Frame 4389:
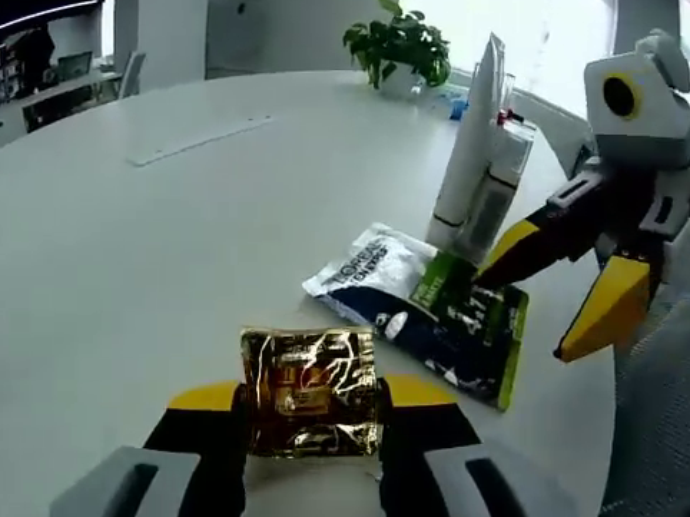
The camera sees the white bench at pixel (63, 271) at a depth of 0.17m.
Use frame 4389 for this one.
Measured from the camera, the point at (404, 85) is 0.87m away.
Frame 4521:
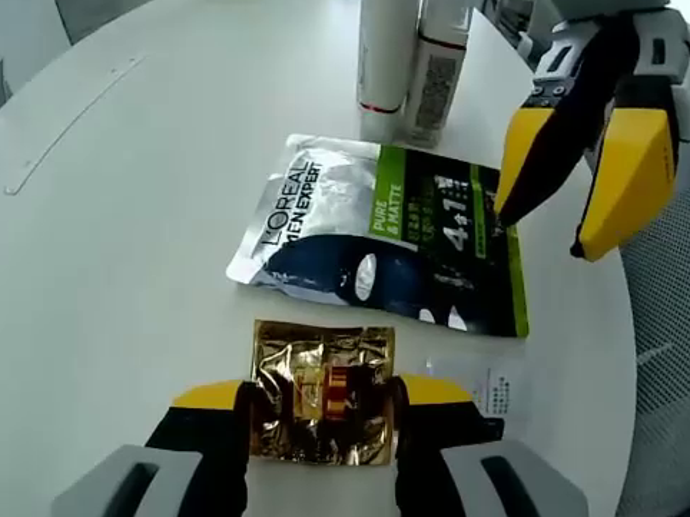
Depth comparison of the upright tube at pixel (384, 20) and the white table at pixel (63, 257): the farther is the white table.
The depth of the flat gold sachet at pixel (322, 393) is 0.12m.
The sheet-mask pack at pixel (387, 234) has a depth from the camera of 0.16m.
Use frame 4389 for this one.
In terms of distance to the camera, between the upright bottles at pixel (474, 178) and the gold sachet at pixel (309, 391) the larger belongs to the upright bottles.
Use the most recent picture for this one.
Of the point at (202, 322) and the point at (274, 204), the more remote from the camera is the point at (274, 204).
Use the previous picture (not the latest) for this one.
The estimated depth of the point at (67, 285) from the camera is 0.16m.
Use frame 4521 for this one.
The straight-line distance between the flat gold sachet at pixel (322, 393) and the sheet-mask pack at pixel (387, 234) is 0.09m.
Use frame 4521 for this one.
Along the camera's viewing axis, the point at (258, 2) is 0.43m out.
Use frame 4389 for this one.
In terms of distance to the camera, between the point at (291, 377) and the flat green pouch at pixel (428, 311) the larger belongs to the flat green pouch at pixel (428, 311).
